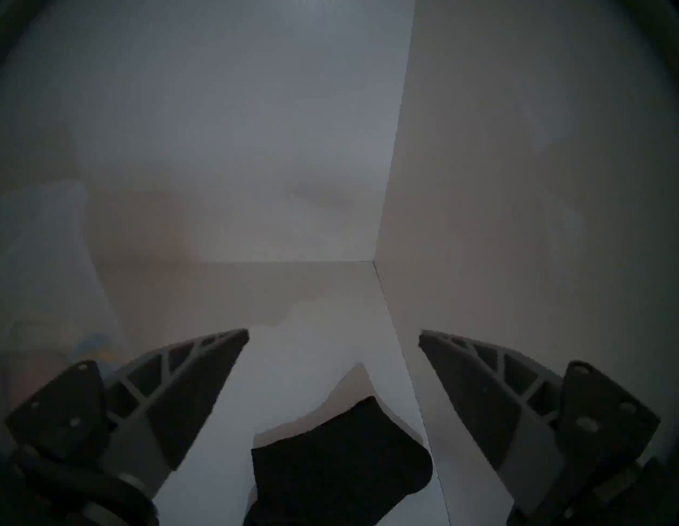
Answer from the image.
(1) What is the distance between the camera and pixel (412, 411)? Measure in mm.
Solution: 298
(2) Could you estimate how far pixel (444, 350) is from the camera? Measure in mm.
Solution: 92
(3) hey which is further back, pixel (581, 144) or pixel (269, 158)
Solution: pixel (269, 158)
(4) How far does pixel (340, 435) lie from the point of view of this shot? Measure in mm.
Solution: 268
